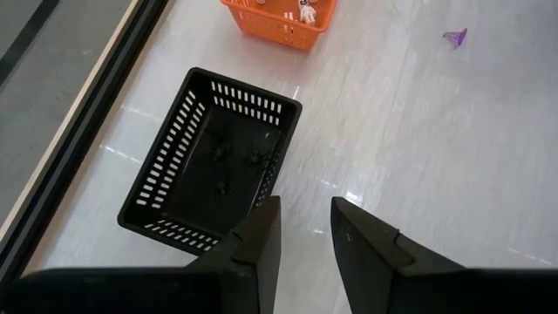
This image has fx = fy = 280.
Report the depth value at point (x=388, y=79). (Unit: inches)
12.9in, roughly.

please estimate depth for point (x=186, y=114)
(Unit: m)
The depth is 0.273m.

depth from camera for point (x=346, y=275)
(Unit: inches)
About 3.5in.

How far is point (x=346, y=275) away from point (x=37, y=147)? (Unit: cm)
Roughly 147.3cm in a straight line.

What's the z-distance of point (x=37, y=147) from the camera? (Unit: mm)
Somewhere near 1147mm.

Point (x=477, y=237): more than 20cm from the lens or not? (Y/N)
Y

